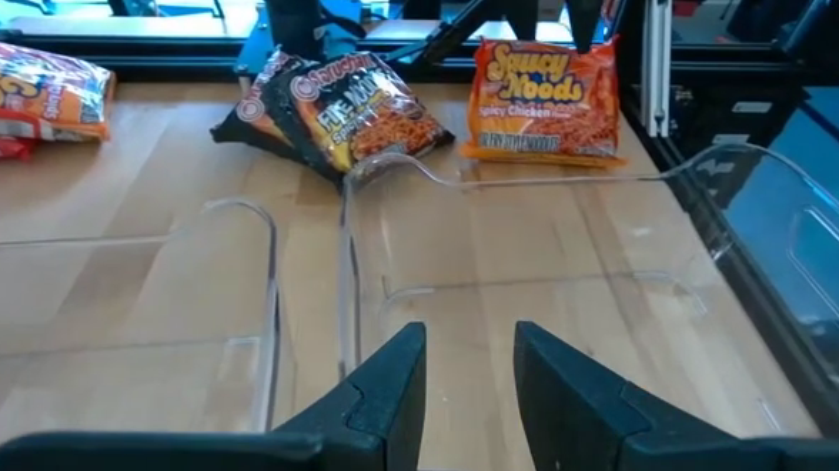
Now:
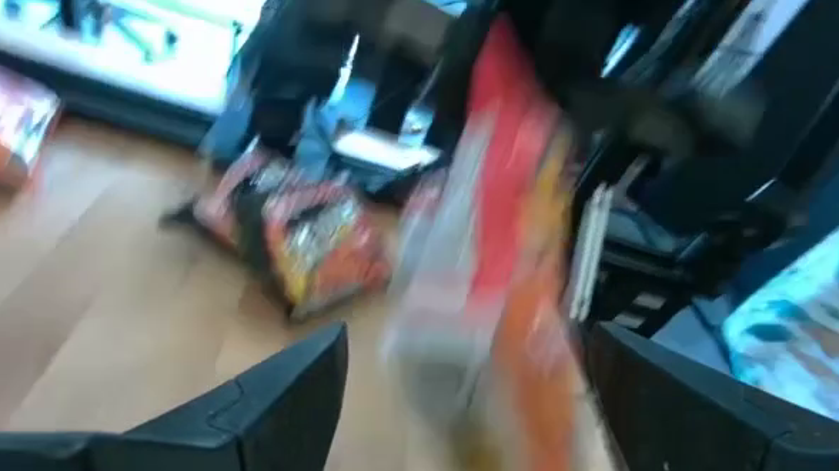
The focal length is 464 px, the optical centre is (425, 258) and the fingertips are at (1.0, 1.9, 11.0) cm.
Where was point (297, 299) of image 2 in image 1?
[345, 166]
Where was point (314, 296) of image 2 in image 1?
[361, 159]
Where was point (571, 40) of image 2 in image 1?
out of view
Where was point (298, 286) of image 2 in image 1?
[343, 153]
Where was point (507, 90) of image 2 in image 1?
out of view
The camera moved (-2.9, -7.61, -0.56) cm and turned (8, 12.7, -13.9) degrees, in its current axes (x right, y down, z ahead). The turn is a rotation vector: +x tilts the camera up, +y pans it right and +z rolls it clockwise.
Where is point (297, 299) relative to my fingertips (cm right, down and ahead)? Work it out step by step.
In image 1: (345, 166)
Lens distortion: small
With the camera's turn undone = (345, 166) rotated by (-8, -12.7, 13.9) degrees = (255, 198)
Shift in y = 198 - 299 = -101 px
Pixels from centre = 198 - 258 = -60 px
Depth = (focal length * move down - pixels from centre * move ahead) / shift = (464 * (-7.61) - (-60) * (-0.56)) / (-101) = (-3531.04 - 33.6) / (-101) = -3564.64 / (-101) = 35.3 cm
Right of the camera = (x - centre x) * depth / focal length = (297 - 425) * 35.3 / 464 = -9.7 cm
Down from the camera = (y - centre y) * depth / focal length = (299 - 258) * 35.3 / 464 = 3.1 cm
Offset = (right, down, depth) - fingertips = (-9.7, 3.1, 35.3) - (1.0, 1.9, 11.0) = (-10.7, 1.2, 24.3) cm
Is that point where the fingertips would close? no
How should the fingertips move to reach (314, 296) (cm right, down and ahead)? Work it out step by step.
In image 1: (361, 159)
Lens distortion: small
With the camera's turn undone = (361, 159) rotated by (-8, -12.7, 13.9) degrees = (274, 196)
Shift in y = 196 - 296 = -100 px
Pixels from centre = 196 - 258 = -62 px
Depth = (focal length * move down - pixels from centre * move ahead) / shift = (464 * (-7.61) - (-62) * (-0.56)) / (-100) = (-3531.04 - 34.72) / (-100) = -3565.76 / (-100) = 35.7 cm
Right of the camera = (x - centre x) * depth / focal length = (314 - 425) * 35.7 / 464 = -8.5 cm
Down from the camera = (y - centre y) * depth / focal length = (296 - 258) * 35.7 / 464 = 2.9 cm
Offset = (right, down, depth) - fingertips = (-8.5, 2.9, 35.7) - (1.0, 1.9, 11.0) = (-9.5, 1.0, 24.7) cm
Is that point where the fingertips would close? no
